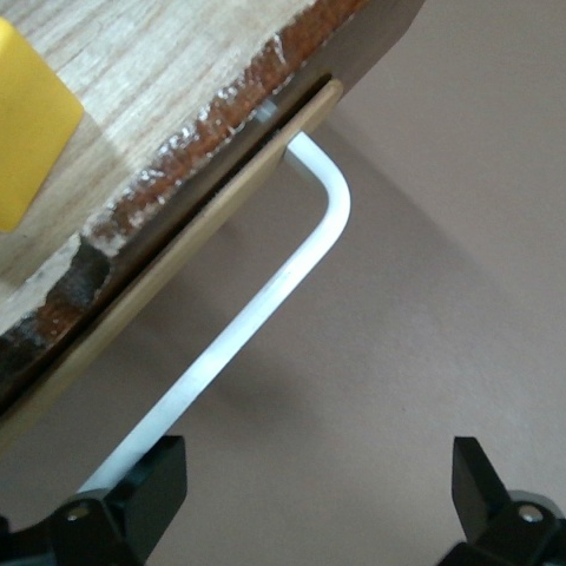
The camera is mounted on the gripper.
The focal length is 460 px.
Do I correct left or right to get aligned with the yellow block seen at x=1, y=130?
Left.
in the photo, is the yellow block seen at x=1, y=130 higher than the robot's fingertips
Yes.
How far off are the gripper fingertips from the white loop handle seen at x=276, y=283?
Approximately 73 millimetres.
